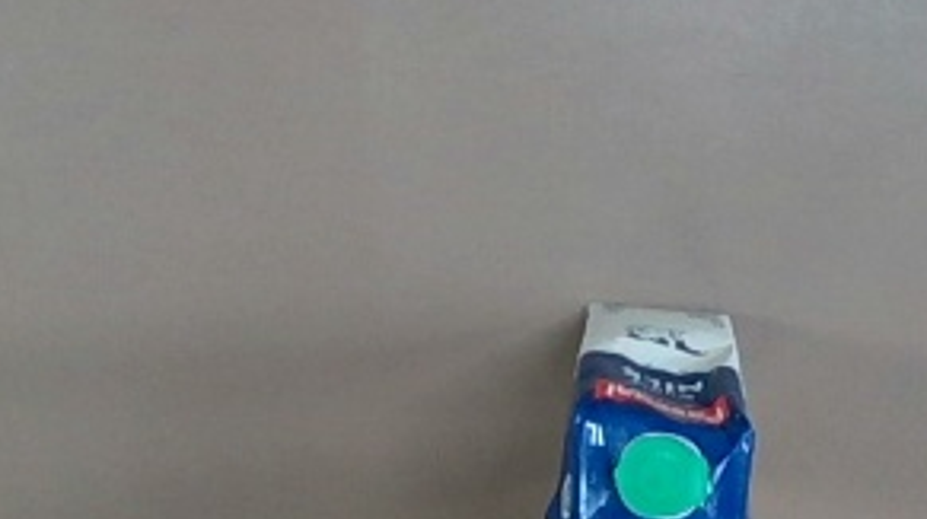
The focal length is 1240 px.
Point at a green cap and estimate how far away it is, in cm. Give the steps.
Position in the image: (664, 472)
Endpoints: (616, 477), (708, 477)
Size in pixels = 708 - 616 = 92 px
Real size ≈ 3.4 cm
Depth = focal length * real size / size in pixels = 1240 * 3.4 / 92 = 45.8 cm
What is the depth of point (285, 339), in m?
0.667
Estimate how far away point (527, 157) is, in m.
0.648
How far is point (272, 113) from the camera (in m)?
0.650
